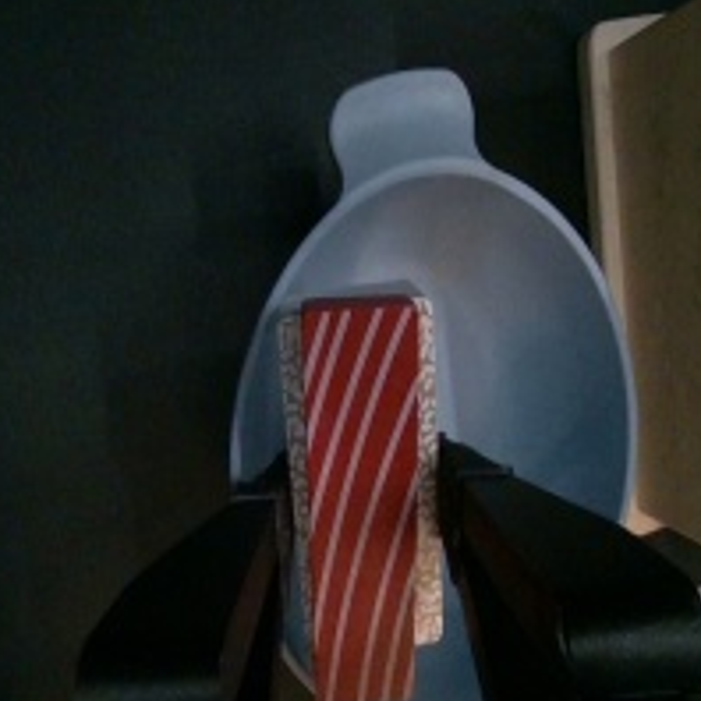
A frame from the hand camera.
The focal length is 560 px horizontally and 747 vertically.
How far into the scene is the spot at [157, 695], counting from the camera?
6.9 centimeters
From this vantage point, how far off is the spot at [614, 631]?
7.1 centimeters
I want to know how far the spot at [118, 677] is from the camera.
6.9 centimeters
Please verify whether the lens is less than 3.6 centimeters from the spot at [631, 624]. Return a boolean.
false
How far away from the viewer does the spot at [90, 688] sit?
6.9 centimeters
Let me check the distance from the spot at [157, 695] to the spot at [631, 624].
6.2 centimeters
